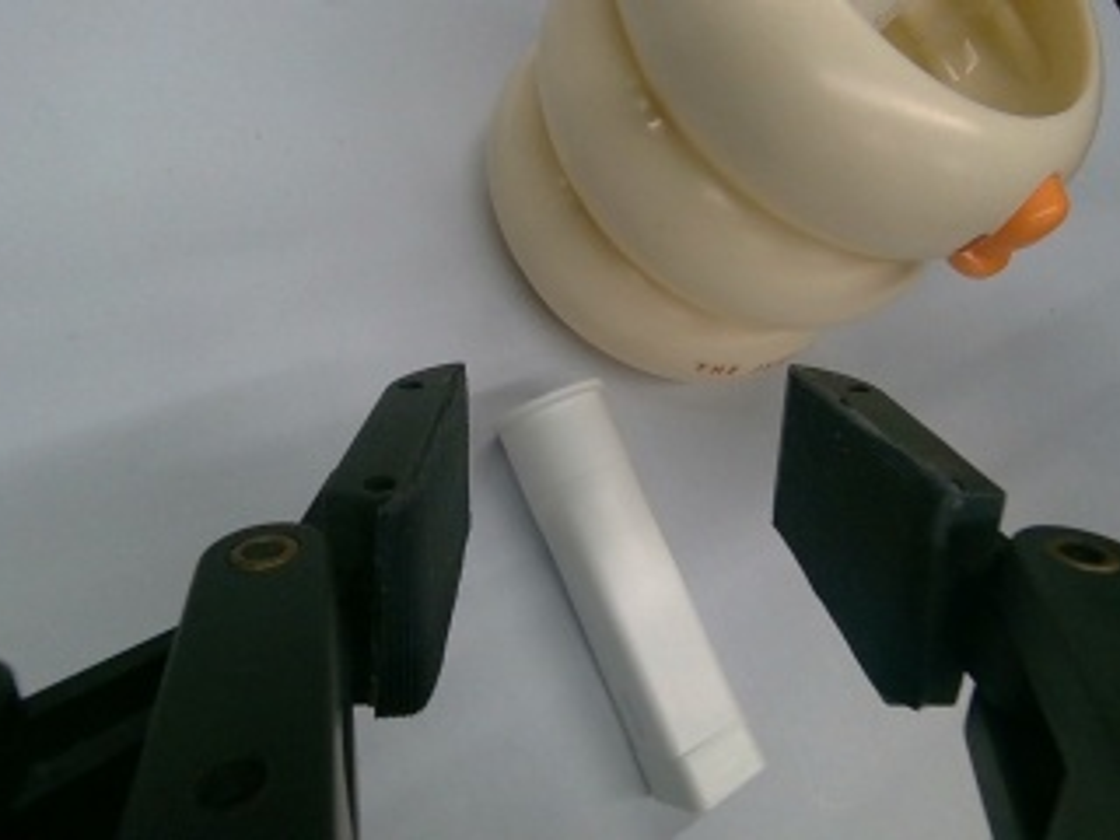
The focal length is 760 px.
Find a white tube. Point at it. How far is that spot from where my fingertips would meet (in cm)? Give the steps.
Where the fingertips would meet: at (642, 463), depth ≈ 11.2 cm
White tube: at (628, 582), depth ≈ 15.1 cm
Ahead = object depth - fingertip depth = 15.1 - 11.2 = 3.9 cm
Right of the fingertips ≈ 0.1 cm
Down from the fingertips ≈ 2.6 cm
Distance = √(ahead² + right² + down²) = √(3.9² + 0.1² + 2.6²) = 4.7 cm
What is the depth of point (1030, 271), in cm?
29.1
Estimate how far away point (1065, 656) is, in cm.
6.0
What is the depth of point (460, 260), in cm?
18.4
